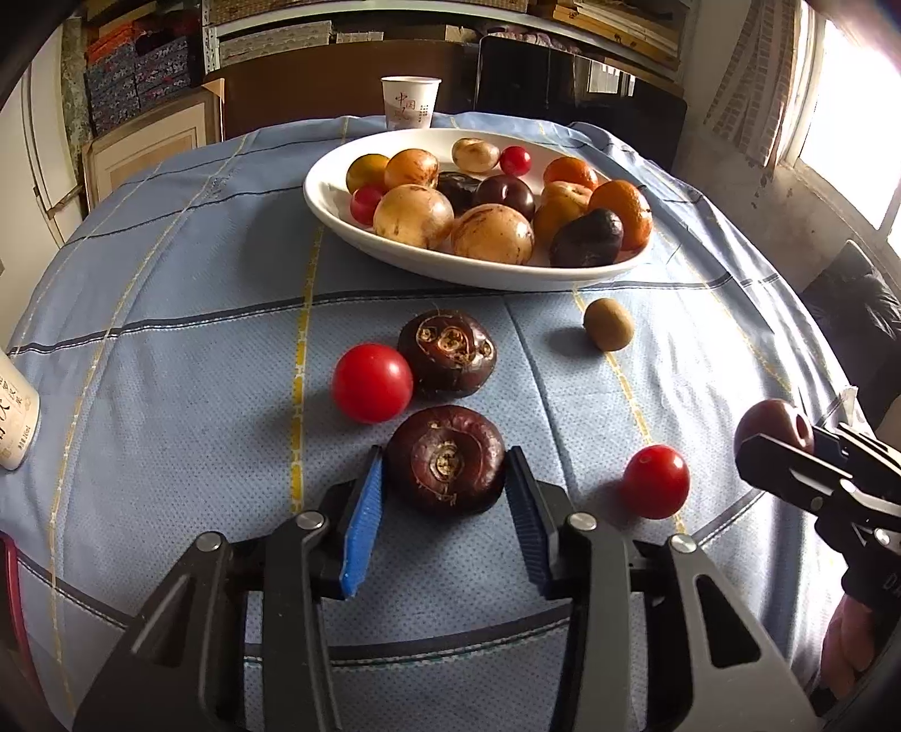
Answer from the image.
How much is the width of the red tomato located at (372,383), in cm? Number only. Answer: 3.0
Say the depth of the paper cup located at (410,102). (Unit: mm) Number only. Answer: 314
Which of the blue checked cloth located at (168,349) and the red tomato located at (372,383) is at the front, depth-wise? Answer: red tomato
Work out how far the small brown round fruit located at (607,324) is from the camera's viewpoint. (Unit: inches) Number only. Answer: 6.3
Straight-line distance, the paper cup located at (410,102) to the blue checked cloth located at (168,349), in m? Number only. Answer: 0.362
